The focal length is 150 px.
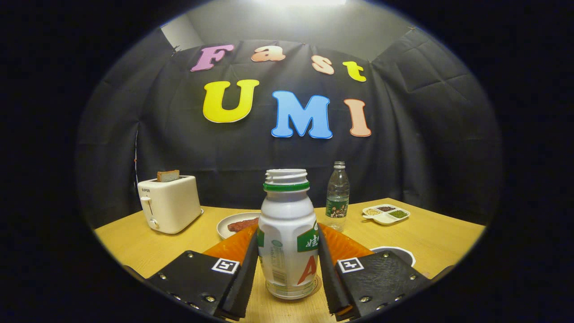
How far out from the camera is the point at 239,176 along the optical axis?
663 millimetres

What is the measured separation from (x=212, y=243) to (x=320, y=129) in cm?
74.0

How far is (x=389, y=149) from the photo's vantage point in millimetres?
799

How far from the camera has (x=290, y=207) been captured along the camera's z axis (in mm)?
103

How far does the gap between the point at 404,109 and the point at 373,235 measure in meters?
1.039

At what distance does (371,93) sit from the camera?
83.1 cm

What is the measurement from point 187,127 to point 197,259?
0.777 metres

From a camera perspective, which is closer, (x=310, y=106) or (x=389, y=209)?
(x=389, y=209)

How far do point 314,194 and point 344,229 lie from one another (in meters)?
0.385

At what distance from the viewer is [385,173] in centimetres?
81.0

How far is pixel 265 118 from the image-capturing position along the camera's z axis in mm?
697

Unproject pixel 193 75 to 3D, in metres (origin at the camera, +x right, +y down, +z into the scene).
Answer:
(-0.617, -0.659, 0.581)

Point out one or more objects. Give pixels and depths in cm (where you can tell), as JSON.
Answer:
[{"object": "water bottle", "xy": [337, 194]}, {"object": "toaster", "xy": [169, 203], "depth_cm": 26.1}, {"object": "orange mat", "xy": [345, 246], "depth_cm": 8.9}, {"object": "divided dish", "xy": [385, 215], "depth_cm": 39.7}, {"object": "white-rimmed cup", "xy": [394, 252]}, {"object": "small round coaster", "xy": [316, 285]}]

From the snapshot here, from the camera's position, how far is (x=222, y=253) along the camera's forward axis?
78mm

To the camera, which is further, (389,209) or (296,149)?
(296,149)

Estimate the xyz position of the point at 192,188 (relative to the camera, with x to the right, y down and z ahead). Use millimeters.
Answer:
(-317, 79, 392)

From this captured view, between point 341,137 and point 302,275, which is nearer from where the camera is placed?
point 302,275

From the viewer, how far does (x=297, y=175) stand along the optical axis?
4.24 inches
